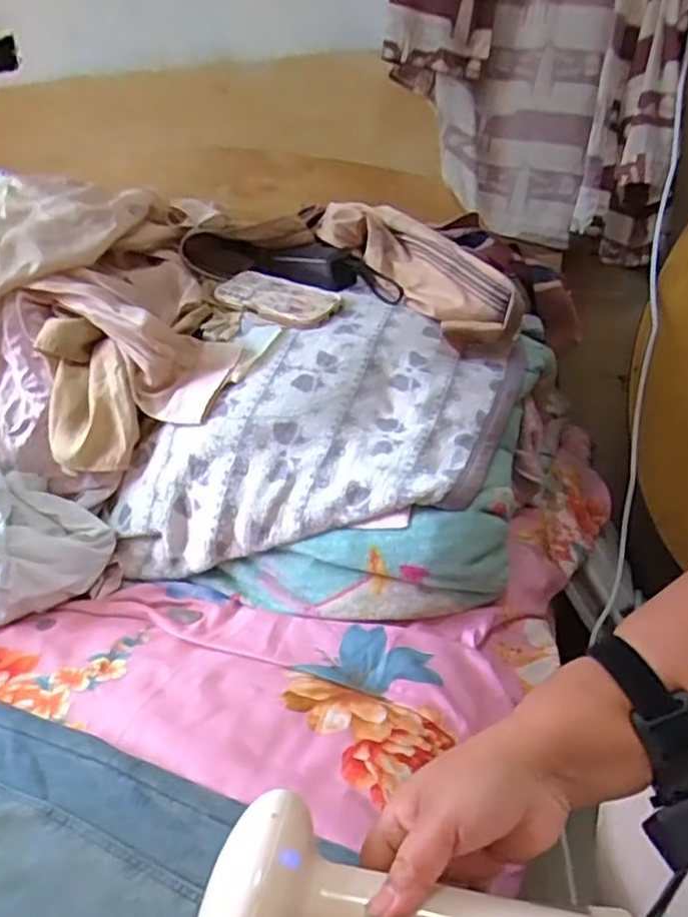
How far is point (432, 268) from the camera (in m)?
0.851
